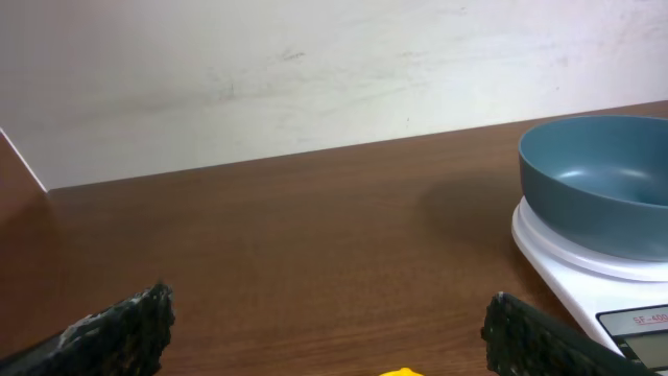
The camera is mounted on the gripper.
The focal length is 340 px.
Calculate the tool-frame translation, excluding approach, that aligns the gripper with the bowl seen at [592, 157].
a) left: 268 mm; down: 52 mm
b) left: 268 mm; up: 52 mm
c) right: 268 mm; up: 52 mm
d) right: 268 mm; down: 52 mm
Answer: d
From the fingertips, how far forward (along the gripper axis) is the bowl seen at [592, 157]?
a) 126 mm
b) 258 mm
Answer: b
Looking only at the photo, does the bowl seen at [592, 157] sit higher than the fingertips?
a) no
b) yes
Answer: b
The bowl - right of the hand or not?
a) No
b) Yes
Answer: b
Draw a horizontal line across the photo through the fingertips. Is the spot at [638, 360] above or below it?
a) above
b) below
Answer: b
